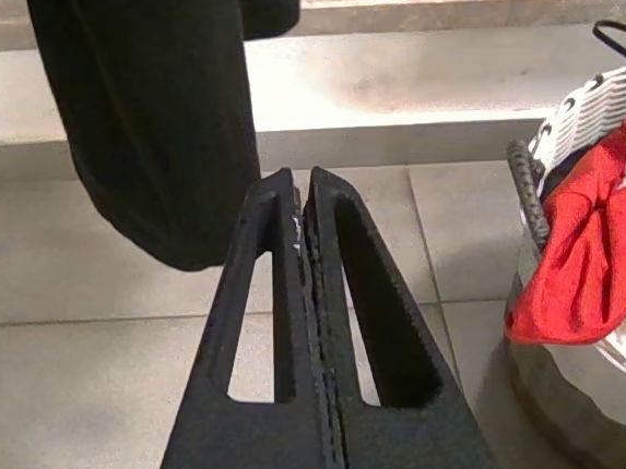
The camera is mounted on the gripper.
the spot at (414,191) further than 130 cm from cam
Return a boolean. false
What's the straight distance from the spot at (414,191) over to the spot at (464,173)? A rough figure will do. 8 cm
Depth to the spot at (36,320), please. A rough figure will do. 82 cm
